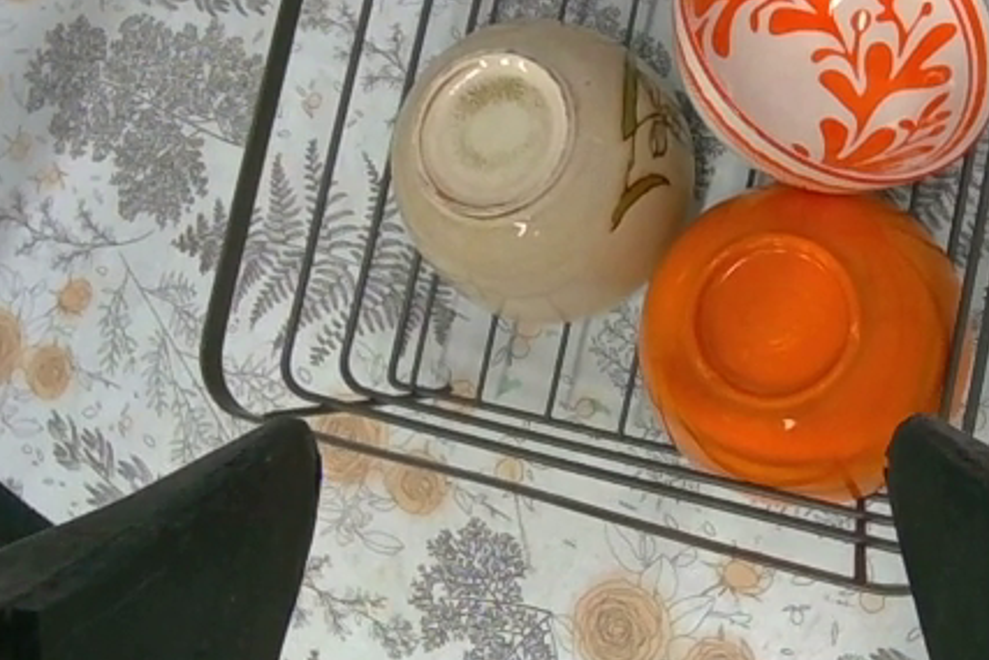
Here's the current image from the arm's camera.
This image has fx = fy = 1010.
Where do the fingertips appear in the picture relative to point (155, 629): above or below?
above
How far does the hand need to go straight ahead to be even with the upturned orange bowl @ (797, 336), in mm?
112
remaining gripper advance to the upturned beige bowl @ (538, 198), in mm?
162
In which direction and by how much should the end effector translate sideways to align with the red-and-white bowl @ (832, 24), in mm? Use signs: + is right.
83
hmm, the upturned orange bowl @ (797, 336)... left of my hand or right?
right
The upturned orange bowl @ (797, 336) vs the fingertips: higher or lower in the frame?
higher
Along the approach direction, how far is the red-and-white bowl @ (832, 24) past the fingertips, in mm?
235
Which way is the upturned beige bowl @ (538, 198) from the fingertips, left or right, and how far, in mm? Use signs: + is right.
-22
